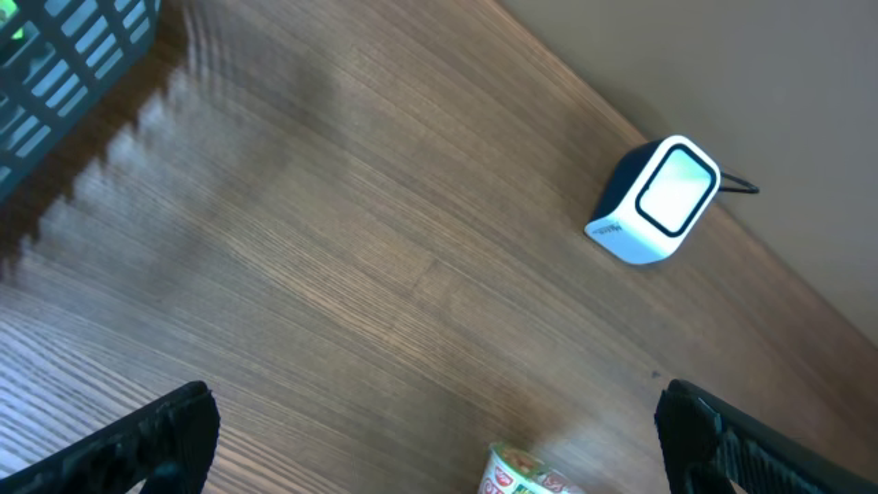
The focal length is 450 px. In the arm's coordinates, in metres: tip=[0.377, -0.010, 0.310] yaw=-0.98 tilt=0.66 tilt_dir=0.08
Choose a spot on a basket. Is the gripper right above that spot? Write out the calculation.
Basket: pixel (74, 41)
Going straight down, the gripper lands at: (309, 321)
Error right in the picture ≈ -0.153 m
Error up in the picture ≈ 0.175 m
Picture right, in the arm's axes = (cos(yaw), sin(yaw)) = (cos(-0.98), sin(-0.98)) = (0.557, -0.830)
Picture up, in the arm's axes = (-sin(yaw), cos(yaw)) = (0.830, 0.557)
Move = error right × picture right + error up × picture up = -0.153 × (0.557, -0.830) + 0.175 × (0.830, 0.557) = (0.060, 0.224) m
Goal = tip + move = (0.377, -0.010) + (0.060, 0.224) = (0.437, 0.214) m
Length of the move = √(0.060² + 0.224²) = 0.232 m
Lined up (within 0.02 m)? 0.232 ≥ 0.02, so no
